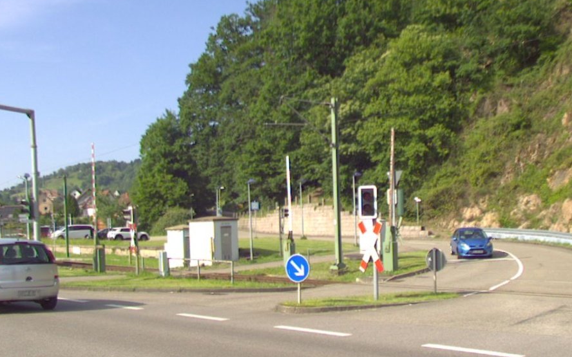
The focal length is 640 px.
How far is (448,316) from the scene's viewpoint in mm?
12357

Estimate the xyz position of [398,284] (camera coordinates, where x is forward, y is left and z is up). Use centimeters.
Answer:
(2040, -359, -330)

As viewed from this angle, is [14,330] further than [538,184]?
No

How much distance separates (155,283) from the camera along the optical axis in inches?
789

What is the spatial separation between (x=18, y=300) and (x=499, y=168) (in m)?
43.3

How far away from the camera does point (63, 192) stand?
58408 mm

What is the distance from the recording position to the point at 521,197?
47340 millimetres

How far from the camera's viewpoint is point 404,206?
5484 cm

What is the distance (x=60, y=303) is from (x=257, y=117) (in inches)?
2260

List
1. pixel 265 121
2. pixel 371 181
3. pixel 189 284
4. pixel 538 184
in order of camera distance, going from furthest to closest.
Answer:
pixel 265 121 > pixel 371 181 > pixel 538 184 > pixel 189 284

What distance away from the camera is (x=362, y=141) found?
5602 centimetres

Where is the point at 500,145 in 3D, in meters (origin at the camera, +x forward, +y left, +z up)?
(50.95, -16.68, 2.42)

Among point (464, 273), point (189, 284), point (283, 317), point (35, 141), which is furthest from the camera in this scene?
point (464, 273)

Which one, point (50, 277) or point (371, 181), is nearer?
point (50, 277)

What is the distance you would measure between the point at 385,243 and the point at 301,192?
51020 millimetres

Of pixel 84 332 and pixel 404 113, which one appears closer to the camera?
pixel 84 332

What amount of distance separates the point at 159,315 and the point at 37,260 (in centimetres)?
286

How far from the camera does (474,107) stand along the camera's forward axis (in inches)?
2132

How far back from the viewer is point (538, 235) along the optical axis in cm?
3833

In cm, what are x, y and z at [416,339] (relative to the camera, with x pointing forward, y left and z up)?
(936, -193, -232)

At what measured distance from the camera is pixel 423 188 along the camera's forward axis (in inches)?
2132

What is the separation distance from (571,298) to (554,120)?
3712 centimetres

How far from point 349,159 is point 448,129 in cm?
1326
